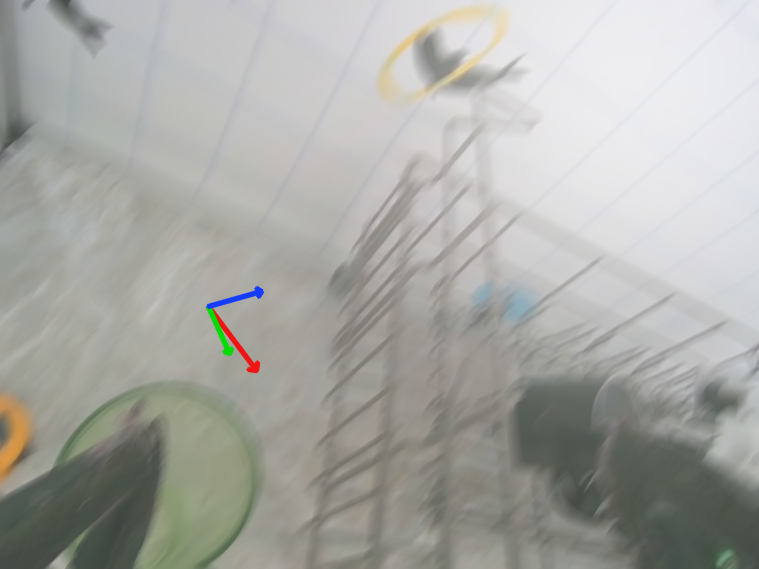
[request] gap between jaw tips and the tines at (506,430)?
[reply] about 99 mm
